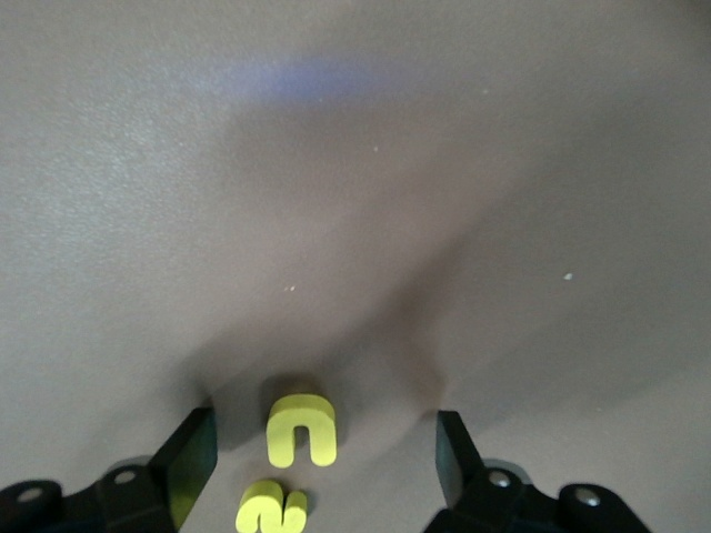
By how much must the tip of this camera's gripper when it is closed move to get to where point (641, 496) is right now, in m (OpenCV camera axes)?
(0.124, 0.032, 0.007)

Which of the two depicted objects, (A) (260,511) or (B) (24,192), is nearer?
(B) (24,192)

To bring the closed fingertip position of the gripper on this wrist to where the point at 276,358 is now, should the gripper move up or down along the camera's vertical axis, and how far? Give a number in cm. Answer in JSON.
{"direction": "up", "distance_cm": 3.0}

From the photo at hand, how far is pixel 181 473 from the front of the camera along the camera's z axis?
123 millimetres

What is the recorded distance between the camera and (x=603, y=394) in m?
0.155

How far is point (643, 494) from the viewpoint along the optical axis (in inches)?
6.71

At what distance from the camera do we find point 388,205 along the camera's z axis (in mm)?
130

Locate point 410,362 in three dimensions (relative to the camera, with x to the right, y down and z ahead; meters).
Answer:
(0.018, 0.032, 0.147)

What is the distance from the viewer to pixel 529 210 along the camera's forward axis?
133 mm

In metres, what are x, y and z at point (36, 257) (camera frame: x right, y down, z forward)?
(-0.098, -0.003, 0.130)

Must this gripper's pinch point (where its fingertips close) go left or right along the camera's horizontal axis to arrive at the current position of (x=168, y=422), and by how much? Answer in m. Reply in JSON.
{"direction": "left", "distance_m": 0.056}

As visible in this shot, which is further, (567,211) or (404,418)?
(404,418)

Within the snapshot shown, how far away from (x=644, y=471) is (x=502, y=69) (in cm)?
16.0

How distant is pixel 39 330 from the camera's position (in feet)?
0.449

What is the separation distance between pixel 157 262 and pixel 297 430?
0.075 meters

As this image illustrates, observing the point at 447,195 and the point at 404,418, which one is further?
the point at 404,418

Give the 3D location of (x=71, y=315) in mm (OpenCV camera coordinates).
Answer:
(-92, 15, 136)

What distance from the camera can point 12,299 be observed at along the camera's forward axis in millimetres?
134

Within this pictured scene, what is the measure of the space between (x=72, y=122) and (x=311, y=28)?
0.072 meters

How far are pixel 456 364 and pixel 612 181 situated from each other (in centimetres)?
7.7

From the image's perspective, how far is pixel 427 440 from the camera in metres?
0.157

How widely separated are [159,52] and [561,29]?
110 mm

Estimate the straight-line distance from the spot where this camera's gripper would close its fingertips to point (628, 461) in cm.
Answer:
11.6

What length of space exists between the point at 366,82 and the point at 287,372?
9.5 cm

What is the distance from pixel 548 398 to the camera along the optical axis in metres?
0.154
